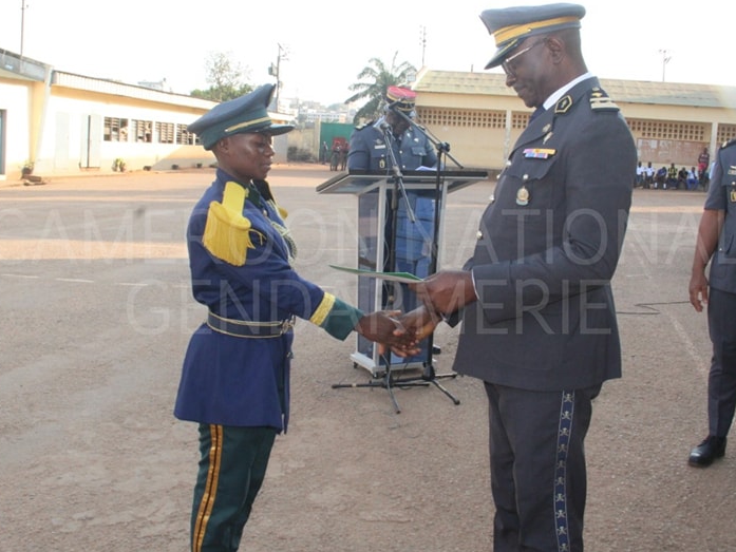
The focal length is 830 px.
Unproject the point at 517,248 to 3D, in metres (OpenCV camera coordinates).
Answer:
(0.46, -0.08, 2.53)

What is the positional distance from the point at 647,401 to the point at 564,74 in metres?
3.53

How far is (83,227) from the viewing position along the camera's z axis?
1443 centimetres

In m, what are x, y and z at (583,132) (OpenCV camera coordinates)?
(0.62, -0.42, 2.38)

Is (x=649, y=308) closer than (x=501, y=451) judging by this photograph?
No

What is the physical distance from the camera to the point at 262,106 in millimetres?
2964

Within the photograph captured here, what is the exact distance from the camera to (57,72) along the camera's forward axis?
28737mm

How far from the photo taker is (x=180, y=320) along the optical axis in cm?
767

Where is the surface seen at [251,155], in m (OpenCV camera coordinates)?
(-0.41, -0.43, 2.91)

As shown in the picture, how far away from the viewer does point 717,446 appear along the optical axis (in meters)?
4.41

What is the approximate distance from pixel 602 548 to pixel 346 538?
3.54 feet

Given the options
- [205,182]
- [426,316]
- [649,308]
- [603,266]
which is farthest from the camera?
[205,182]

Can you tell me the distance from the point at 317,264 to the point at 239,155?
26.6ft

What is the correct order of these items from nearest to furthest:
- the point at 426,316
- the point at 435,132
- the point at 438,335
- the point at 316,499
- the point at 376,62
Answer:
the point at 426,316 → the point at 316,499 → the point at 438,335 → the point at 435,132 → the point at 376,62

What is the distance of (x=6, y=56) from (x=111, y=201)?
11.9m

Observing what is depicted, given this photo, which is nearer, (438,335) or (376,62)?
(438,335)

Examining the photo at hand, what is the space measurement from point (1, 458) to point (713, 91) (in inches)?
1608

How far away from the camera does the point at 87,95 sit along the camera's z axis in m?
31.8

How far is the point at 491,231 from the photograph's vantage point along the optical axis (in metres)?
2.63

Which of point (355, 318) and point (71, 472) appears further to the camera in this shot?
point (71, 472)

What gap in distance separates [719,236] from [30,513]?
3.72 meters

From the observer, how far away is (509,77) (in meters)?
2.66

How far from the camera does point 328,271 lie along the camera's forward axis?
10487mm
